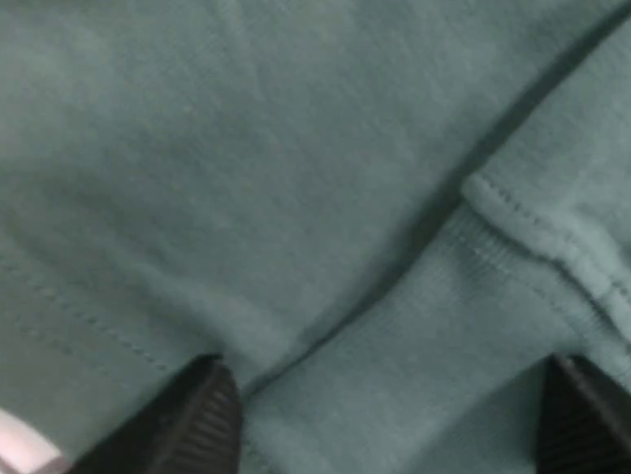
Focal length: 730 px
(1) The spot at [153, 169] — depth? No need to be exact.
Solution: 0.10 metres.
(2) The spot at [281, 159] — depth? No need to be exact.
Solution: 0.10 metres.
(3) The spot at [213, 439] — depth? No need to be exact.
Solution: 0.10 metres.
(4) The spot at [434, 151] — depth? No need to be exact.
Solution: 0.10 metres.
(5) The spot at [100, 456] — depth? No need to be exact.
Solution: 0.09 metres.
